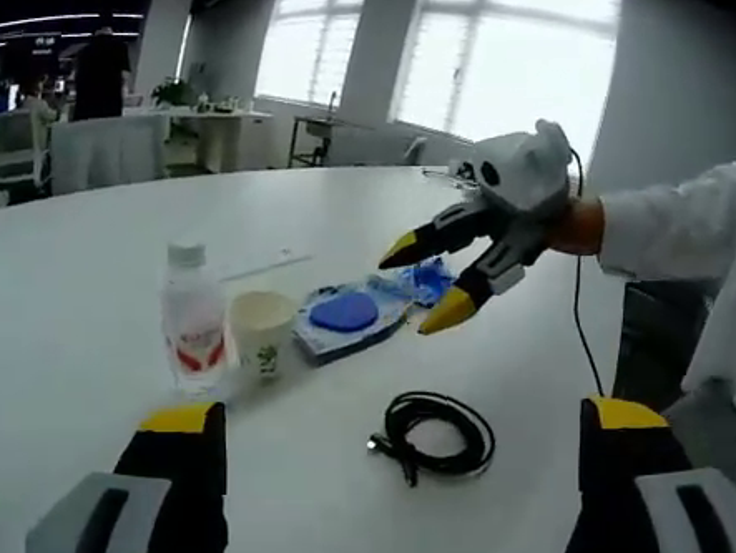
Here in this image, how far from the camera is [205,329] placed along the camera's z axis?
0.884 ft

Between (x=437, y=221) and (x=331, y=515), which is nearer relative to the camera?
(x=331, y=515)

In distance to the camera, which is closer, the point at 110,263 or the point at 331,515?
the point at 331,515

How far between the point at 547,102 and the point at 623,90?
58.1 centimetres

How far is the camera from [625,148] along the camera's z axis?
66.67 inches

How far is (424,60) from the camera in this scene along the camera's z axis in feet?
8.268

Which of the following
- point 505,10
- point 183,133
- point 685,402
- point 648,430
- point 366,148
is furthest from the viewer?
point 183,133

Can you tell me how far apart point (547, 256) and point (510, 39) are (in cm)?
208.5

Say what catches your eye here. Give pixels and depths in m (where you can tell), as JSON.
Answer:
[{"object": "blue packet", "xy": [351, 313], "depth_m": 0.499}, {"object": "paper cup", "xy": [264, 332], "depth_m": 0.331}, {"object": "clear water bottle", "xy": [193, 322]}, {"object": "coiled black cable", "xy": [436, 435]}, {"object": "white round table", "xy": [62, 356]}, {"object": "white sleeve", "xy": [693, 215], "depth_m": 0.208}]

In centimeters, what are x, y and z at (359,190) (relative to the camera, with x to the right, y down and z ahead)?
(-3.0, -29.0, 115.7)

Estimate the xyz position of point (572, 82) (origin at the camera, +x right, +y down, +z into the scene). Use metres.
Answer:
(1.381, -1.327, 1.828)

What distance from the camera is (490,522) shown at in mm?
248

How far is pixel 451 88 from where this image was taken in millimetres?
2449

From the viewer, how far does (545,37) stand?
1829 millimetres

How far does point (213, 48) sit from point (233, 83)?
3.895 feet

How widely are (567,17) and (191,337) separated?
279.3 cm

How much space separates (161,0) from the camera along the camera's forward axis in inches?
134.98

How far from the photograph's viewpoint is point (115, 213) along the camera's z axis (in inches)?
25.78
